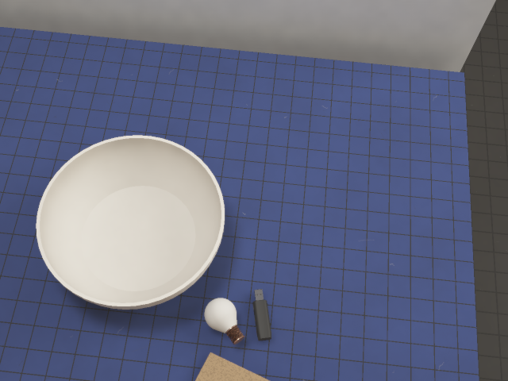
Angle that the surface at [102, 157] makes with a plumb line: 19 degrees
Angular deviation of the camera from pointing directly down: 26 degrees
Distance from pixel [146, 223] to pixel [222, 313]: 13.6 centimeters
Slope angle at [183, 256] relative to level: 0 degrees
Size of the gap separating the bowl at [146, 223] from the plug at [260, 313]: 5.6 centimeters
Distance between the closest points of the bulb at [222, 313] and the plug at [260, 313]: 1.4 centimeters
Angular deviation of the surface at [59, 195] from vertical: 20 degrees
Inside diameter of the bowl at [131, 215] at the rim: 17.7 centimeters
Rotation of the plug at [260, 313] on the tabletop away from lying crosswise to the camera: 83 degrees
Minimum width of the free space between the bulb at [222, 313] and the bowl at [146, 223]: 2.6 centimeters
